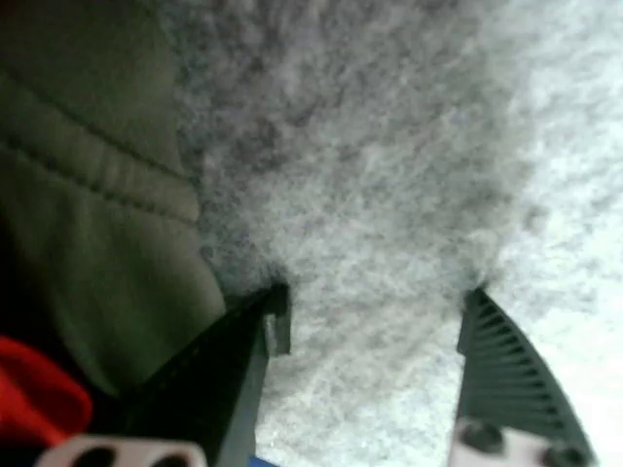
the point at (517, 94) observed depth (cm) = 10.0
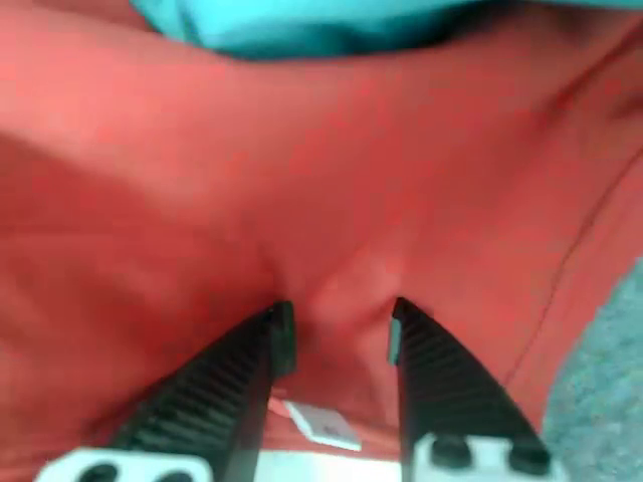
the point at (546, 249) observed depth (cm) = 12.9
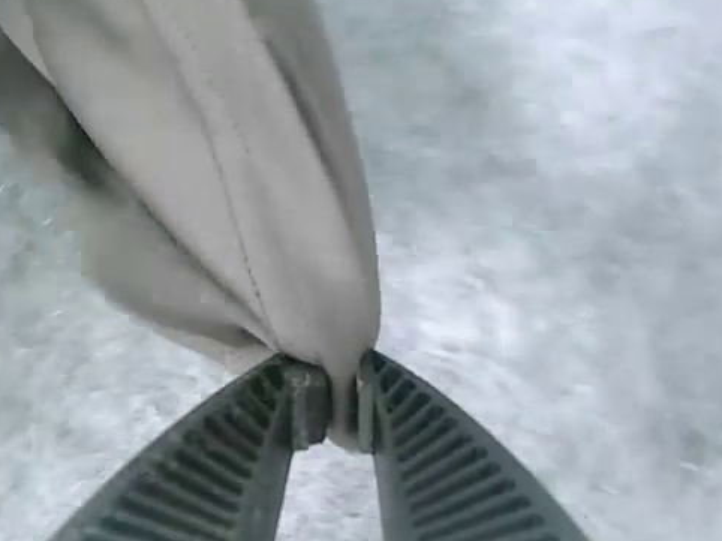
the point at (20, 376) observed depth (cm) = 25.1
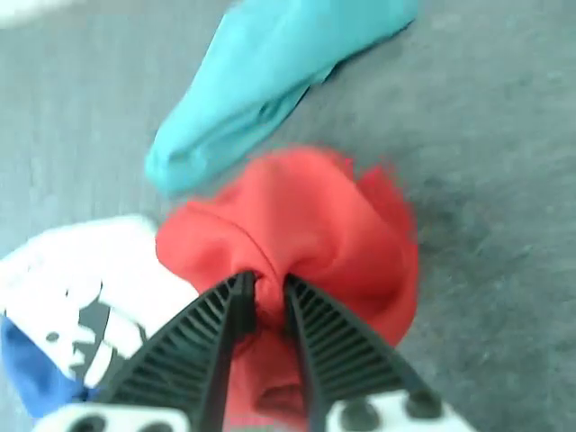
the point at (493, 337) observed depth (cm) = 28.1
